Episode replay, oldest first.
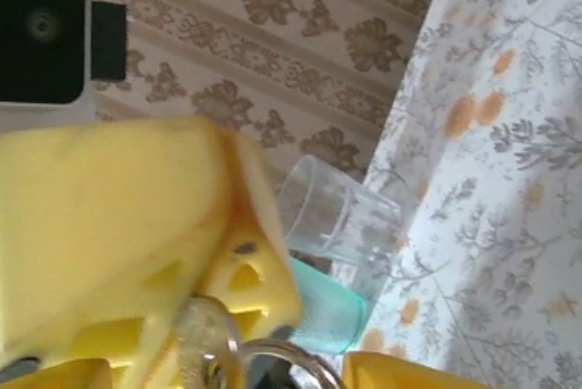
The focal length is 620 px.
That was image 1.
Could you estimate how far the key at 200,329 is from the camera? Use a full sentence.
The range from the camera to the key at 200,329 is 8.9 centimetres.
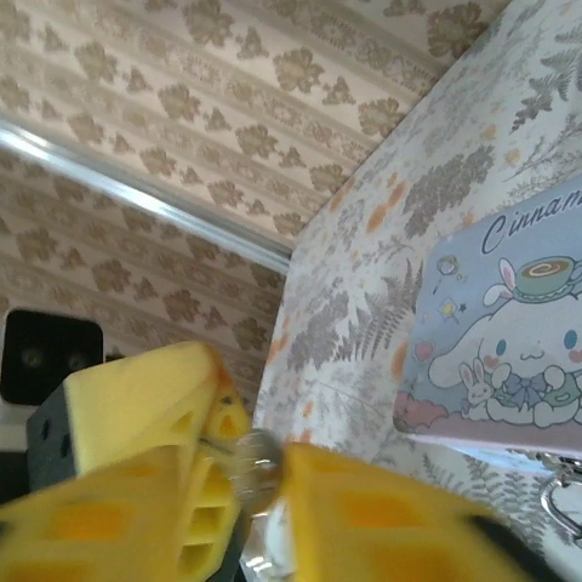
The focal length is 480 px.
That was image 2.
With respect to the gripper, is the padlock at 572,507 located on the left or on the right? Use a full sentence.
With the gripper as reference, the padlock at 572,507 sits to the right.
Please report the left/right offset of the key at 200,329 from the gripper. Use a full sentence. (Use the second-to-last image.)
To line the gripper up with the key at 200,329, it needs to move 0.4 centimetres to the left.
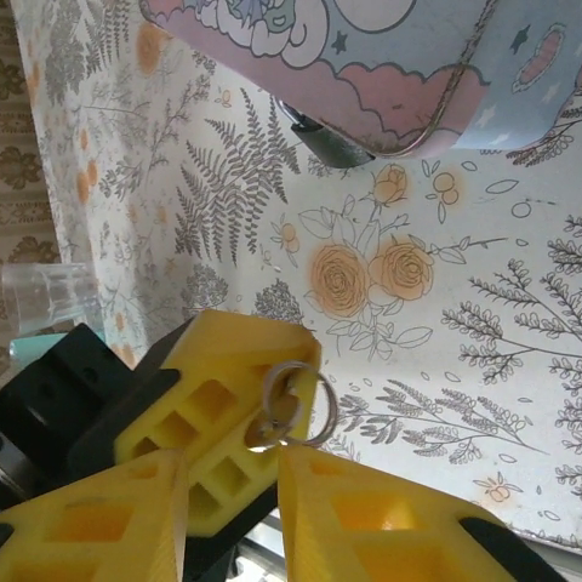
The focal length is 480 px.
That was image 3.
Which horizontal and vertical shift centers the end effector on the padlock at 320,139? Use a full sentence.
The alignment correction needed for the padlock at 320,139 in the tool frame is 4.1 centimetres to the right and 4.4 centimetres up.
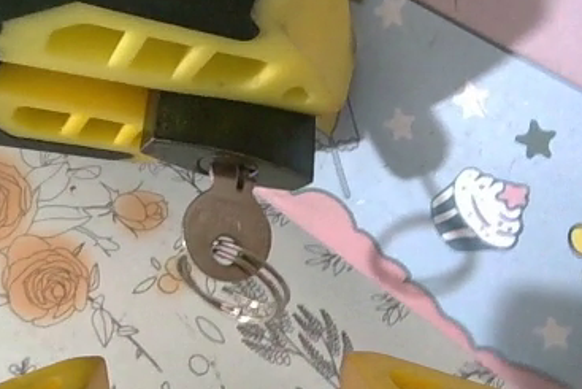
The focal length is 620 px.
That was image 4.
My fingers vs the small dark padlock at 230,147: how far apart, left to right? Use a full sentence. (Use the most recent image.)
Measured left/right from the fingertips, the small dark padlock at 230,147 sits 0.1 centimetres to the right.
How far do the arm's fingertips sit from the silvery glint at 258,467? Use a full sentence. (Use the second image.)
The gap between the jaw tips and the silvery glint at 258,467 is about 0.6 centimetres.
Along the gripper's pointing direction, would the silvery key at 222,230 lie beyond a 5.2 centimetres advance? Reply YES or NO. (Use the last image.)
NO
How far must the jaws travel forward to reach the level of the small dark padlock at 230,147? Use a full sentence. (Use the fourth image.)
In the gripper's forward direction, the gap from the tips to the small dark padlock at 230,147 measures 2.6 centimetres.
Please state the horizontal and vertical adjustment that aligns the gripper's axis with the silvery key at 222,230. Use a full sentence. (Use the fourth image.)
Lining up the fingers on the silvery key at 222,230 means moving them 0.0 centimetres to the left and 1.4 centimetres up.
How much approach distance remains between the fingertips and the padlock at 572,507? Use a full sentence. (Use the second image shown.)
The axial distance from the jaws to the padlock at 572,507 is 9.6 centimetres.
